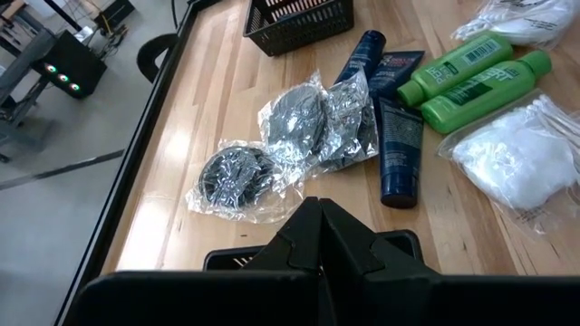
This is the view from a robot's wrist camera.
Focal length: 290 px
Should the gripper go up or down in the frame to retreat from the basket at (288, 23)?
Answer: down
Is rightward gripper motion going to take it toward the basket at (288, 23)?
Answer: nope
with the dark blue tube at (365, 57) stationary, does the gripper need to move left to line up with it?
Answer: nope
